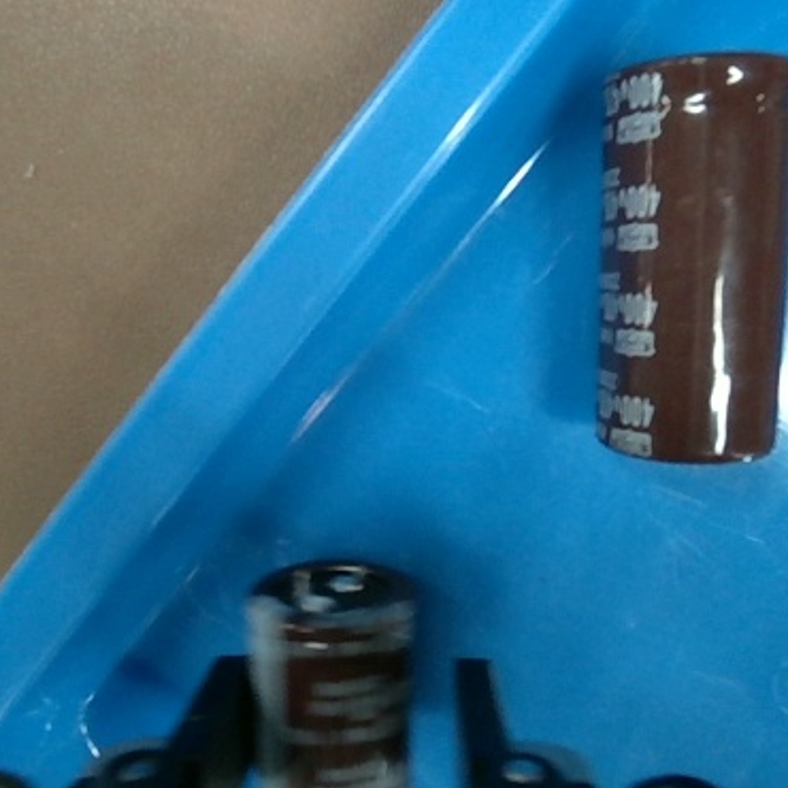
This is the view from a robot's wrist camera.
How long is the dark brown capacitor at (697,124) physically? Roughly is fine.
6 cm
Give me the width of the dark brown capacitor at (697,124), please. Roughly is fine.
3 cm
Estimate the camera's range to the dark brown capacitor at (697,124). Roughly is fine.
12 cm
